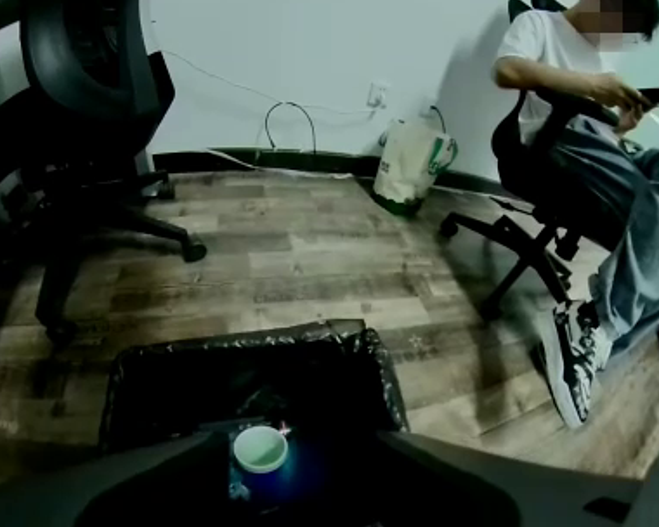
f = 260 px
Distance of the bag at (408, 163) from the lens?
95.8 cm
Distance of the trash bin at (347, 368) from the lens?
27.5 cm
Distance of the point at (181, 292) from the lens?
58.7 cm
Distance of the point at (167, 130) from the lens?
85.6 cm
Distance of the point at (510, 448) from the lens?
47.0 cm
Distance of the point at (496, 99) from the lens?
110.7 cm
